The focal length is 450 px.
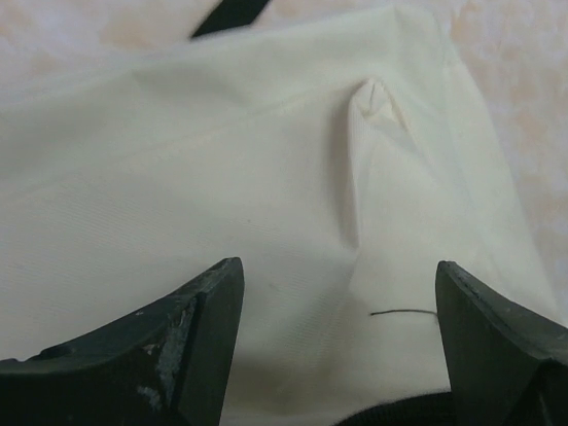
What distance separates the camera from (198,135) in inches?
9.54

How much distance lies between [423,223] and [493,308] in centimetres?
16.7

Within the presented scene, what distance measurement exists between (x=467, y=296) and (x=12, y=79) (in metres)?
0.250

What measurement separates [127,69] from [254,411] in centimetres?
18.5

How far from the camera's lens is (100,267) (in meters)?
0.218

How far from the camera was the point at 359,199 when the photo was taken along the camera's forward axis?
0.249 meters

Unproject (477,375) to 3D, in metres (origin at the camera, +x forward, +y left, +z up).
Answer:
(0.098, -0.045, -0.038)

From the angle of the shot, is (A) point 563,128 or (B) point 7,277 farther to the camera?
(A) point 563,128

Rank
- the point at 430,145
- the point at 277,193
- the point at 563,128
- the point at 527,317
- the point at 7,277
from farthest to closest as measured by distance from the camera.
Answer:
1. the point at 563,128
2. the point at 430,145
3. the point at 277,193
4. the point at 7,277
5. the point at 527,317

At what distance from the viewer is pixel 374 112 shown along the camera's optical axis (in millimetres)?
268

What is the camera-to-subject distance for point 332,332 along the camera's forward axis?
23.4 centimetres

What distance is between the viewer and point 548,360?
6.5 centimetres

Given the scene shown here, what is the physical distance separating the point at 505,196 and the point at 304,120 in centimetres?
15.3

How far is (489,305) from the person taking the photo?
9.7 centimetres

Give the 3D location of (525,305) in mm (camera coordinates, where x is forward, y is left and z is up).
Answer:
(274, -159, -61)

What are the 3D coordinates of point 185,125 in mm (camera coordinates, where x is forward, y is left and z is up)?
(242, 51, 46)

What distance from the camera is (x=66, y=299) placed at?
212 millimetres

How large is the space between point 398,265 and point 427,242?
0.025 m

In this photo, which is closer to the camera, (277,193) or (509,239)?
(277,193)

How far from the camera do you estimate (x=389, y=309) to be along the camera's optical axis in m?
0.242

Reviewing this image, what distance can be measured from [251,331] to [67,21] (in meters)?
0.199

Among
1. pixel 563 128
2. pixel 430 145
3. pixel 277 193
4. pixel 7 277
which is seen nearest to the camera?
pixel 7 277

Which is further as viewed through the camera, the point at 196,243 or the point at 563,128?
the point at 563,128
